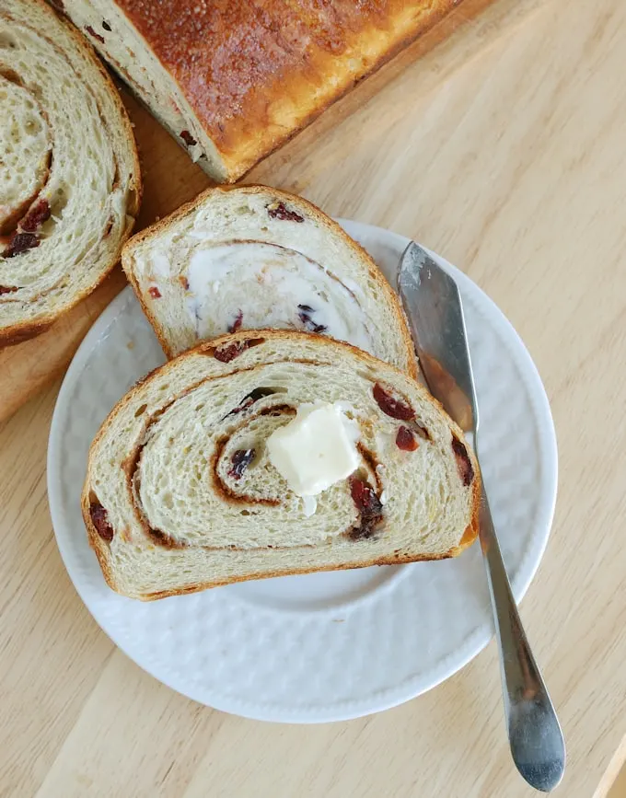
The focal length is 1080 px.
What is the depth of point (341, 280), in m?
0.334
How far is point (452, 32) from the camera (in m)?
0.353
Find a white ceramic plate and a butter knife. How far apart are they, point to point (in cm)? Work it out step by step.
White ceramic plate: pixel (317, 612), depth ~ 35.1 cm
Butter knife: pixel (460, 404), depth ~ 34.6 cm
Offset in the image plane ~ 8.2 cm
Depth offset = 35.1 - 34.6 = 0.5 cm
Straight-line distance = sqrt(offset in the image plane**2 + depth offset**2) = sqrt(8.2**2 + 0.5**2) = 8.2 cm
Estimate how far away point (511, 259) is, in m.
0.362
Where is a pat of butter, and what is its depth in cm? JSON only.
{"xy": [315, 448], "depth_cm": 31.2}
